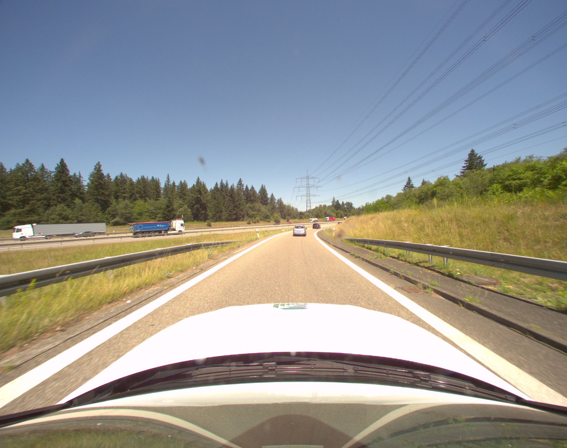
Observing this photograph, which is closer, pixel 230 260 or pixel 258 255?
pixel 230 260

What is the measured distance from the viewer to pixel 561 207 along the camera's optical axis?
897 cm

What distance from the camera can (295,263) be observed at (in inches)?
332

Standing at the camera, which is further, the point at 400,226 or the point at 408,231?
the point at 400,226

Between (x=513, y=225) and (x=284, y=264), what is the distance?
29.9 feet

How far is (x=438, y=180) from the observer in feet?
228

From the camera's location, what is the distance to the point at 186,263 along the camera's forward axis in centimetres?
745

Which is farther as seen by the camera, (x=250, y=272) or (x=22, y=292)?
(x=250, y=272)

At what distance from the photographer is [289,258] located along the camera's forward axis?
974 cm

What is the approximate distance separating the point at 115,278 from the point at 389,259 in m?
8.13

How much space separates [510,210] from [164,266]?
1490 cm

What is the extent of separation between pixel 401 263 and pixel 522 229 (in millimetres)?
4716

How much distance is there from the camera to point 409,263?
724cm

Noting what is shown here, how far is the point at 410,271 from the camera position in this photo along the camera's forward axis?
6.32m

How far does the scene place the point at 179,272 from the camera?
6800 millimetres

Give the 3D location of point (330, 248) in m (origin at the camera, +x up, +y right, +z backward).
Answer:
(-1.65, 2.77, -13.59)

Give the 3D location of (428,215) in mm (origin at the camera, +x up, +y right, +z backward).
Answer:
(469, 9206, -13855)

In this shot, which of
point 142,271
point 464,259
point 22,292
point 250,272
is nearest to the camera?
point 22,292

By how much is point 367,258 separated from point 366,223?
16.8 meters

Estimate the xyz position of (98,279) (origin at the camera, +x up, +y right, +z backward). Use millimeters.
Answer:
(-1280, -4346, -4872)

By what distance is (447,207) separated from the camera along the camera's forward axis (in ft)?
48.7

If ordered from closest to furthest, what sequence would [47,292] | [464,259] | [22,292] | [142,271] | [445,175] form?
[22,292]
[47,292]
[464,259]
[142,271]
[445,175]

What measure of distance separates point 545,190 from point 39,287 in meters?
20.0
